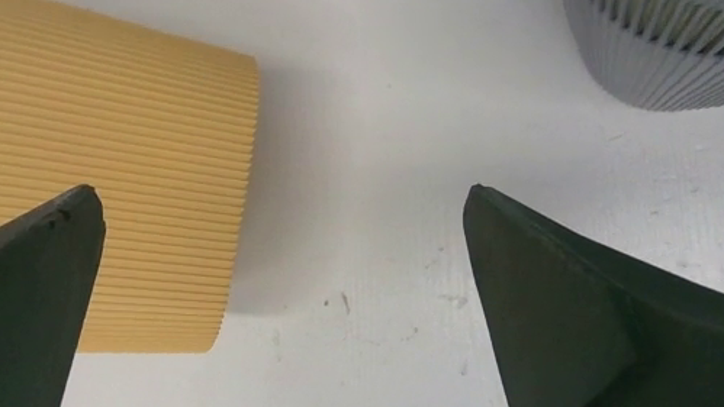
the grey basket located at (695, 38) fingertip range (inches)	6.8
